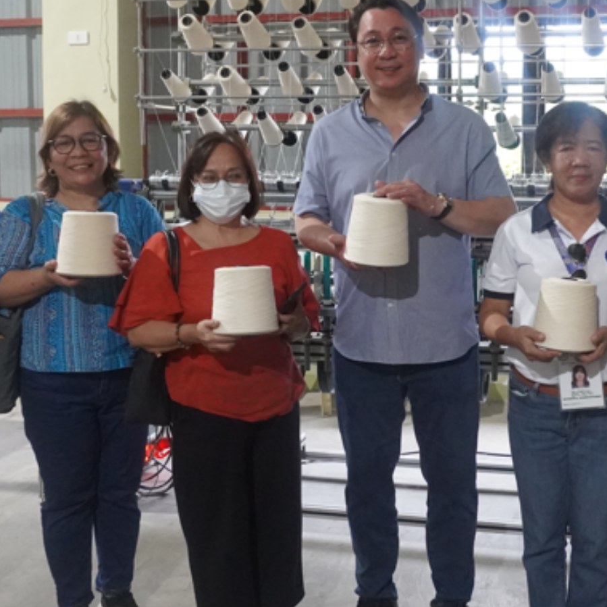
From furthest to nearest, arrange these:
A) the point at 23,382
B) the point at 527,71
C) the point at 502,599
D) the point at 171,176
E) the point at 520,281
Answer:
the point at 527,71, the point at 171,176, the point at 502,599, the point at 23,382, the point at 520,281

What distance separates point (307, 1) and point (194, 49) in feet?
2.17

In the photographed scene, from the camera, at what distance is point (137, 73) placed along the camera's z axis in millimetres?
6717

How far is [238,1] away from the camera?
4278mm

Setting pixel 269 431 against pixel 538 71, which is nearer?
pixel 269 431

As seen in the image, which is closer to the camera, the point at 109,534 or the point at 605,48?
the point at 109,534

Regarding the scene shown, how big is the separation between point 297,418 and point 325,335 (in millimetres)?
947

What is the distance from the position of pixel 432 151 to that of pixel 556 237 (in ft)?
1.28

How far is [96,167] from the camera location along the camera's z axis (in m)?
2.19

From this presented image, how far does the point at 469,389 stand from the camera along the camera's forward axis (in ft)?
7.07

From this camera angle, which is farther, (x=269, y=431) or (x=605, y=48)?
(x=605, y=48)

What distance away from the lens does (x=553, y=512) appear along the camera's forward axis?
1943mm

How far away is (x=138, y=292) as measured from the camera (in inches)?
77.6

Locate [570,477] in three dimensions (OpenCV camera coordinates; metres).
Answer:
(0.58, 0.38, 1.93)

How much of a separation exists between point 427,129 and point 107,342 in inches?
35.9

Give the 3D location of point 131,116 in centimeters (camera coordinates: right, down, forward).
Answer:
(-128, -140, 688)

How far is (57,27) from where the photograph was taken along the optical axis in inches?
261

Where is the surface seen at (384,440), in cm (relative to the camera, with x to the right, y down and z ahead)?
(20, 34, 222)

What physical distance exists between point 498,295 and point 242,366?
1.92ft

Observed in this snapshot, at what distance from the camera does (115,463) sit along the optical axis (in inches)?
92.1

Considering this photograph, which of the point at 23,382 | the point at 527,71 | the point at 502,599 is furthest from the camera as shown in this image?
the point at 527,71

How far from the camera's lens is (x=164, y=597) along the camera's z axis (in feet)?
9.11

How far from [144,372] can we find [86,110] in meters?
0.64
